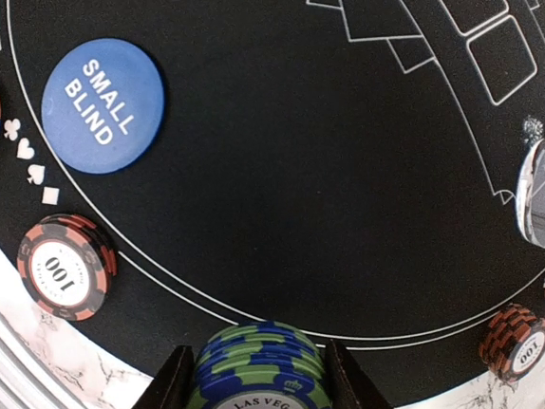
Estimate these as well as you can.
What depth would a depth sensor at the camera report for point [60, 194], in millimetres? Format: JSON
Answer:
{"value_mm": 106}
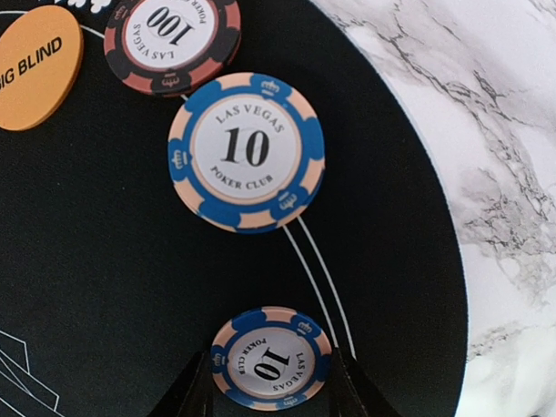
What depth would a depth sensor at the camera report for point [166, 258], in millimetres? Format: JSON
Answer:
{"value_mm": 90}
